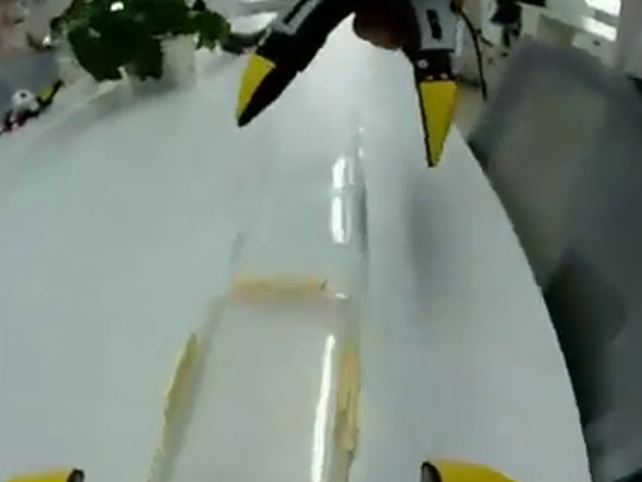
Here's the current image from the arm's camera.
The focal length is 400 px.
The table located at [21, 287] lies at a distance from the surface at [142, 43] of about 59.9 cm.
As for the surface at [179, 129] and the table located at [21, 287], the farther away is the surface at [179, 129].
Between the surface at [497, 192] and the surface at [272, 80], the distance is 32.6 cm.
